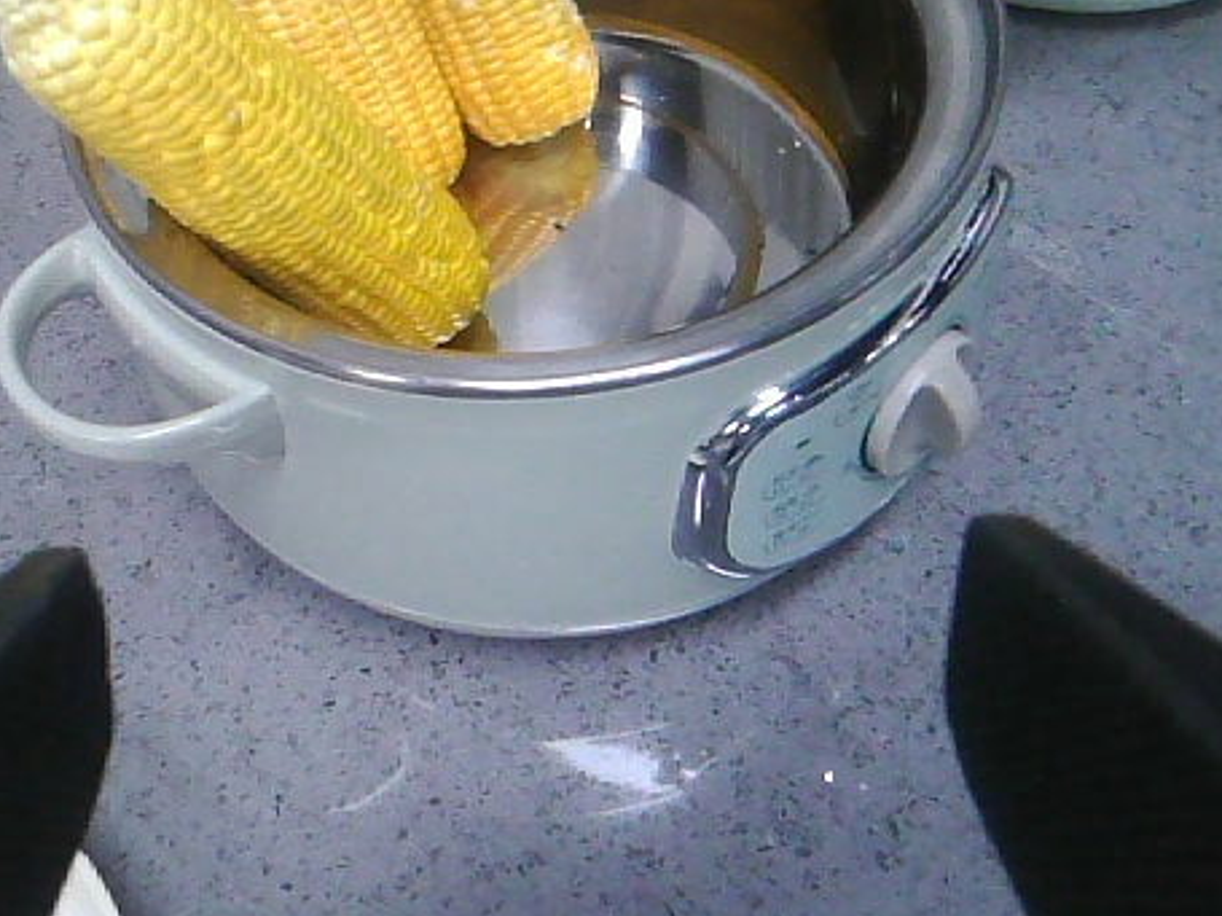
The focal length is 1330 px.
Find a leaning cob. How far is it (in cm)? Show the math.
Position in the image: (210, 111)
Opposite edges: (133, 178), (257, 26)
Apparent span = √((257 - 133)² + (178 - 26)²) = 196 px
Real span ≈ 4.2 cm
Distance = focal length × real span / apparent span = 1330 × 4.2 / 196 = 28.5 cm
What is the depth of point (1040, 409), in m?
0.41
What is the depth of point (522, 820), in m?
0.35
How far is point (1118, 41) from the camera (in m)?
0.51
